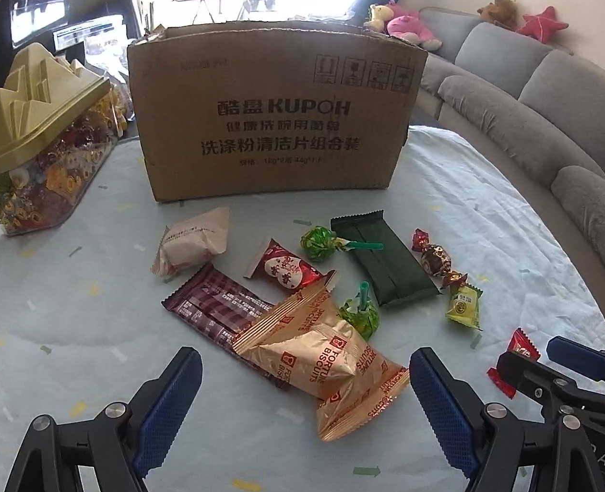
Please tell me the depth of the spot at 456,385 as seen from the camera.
7.8 cm
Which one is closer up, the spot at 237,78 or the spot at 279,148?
the spot at 237,78
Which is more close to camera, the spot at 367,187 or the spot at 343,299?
the spot at 343,299
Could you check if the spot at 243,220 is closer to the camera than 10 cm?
no
